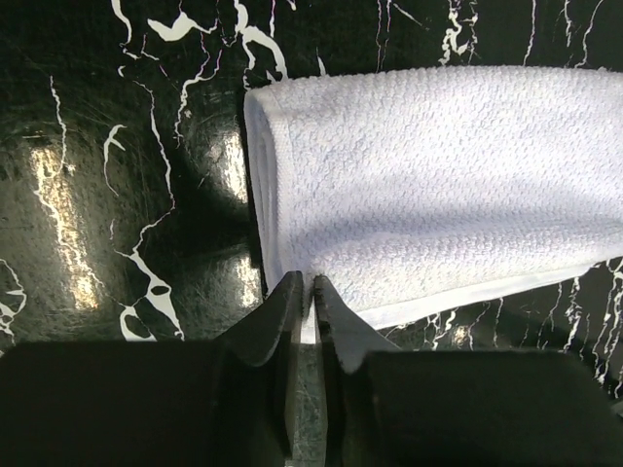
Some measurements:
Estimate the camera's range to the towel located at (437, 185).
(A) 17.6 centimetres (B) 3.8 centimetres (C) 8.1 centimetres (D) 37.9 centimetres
A
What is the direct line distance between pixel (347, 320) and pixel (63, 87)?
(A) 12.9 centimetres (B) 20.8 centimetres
A
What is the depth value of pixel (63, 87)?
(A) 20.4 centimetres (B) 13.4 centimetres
B
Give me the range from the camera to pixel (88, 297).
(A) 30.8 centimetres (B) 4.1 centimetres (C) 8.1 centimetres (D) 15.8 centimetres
D
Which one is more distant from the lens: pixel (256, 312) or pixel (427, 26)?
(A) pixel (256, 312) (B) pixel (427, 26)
B
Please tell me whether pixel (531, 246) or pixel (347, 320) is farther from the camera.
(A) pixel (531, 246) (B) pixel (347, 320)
A
